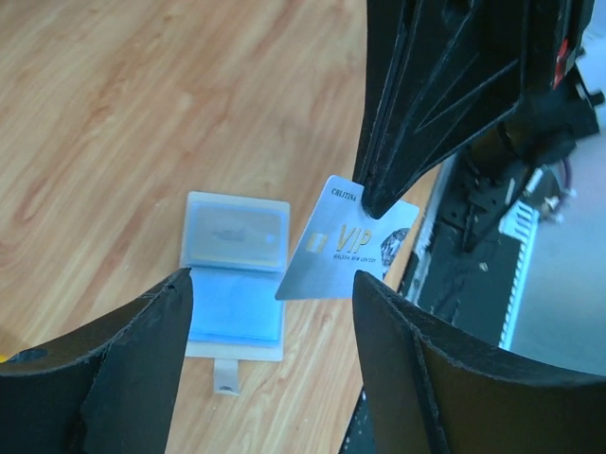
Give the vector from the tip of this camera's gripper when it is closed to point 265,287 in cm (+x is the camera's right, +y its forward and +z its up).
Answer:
(-2.5, 24.2, -3.9)

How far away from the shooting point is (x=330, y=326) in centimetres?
40.2

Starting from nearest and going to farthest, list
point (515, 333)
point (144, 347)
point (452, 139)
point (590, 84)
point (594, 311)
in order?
point (144, 347)
point (452, 139)
point (590, 84)
point (515, 333)
point (594, 311)

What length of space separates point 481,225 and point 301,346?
246 millimetres

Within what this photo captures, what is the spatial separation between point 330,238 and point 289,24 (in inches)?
17.10

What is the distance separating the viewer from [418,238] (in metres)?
0.457

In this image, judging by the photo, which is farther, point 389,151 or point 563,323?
point 563,323

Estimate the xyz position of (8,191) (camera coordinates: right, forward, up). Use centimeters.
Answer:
(-28.0, 36.9, 3.4)

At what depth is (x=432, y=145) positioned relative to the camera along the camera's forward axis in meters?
0.175

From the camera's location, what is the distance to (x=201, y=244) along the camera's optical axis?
15.44 inches

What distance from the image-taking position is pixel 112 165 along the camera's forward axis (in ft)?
1.316

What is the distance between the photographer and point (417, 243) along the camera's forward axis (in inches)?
17.93

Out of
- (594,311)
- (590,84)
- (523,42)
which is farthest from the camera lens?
(594,311)

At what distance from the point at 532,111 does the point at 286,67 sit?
0.266 metres

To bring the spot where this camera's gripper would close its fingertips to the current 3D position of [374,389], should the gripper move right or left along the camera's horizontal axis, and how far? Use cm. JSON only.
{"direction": "right", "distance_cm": 3.1}

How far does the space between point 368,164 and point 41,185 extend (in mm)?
350

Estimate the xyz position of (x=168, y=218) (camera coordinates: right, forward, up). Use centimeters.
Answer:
(-13.4, 39.8, 0.8)

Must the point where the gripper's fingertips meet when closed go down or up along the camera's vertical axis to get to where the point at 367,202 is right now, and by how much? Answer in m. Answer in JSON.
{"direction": "up", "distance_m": 0.029}

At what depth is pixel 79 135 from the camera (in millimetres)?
403

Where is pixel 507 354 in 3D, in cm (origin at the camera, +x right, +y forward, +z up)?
(3.9, 8.1, -2.5)

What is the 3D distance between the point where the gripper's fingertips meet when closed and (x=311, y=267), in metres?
0.024

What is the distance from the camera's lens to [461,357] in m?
0.079

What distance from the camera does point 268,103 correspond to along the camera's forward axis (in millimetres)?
469

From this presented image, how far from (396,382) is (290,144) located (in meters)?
0.387

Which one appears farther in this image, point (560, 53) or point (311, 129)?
point (311, 129)

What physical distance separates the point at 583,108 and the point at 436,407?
0.383 metres
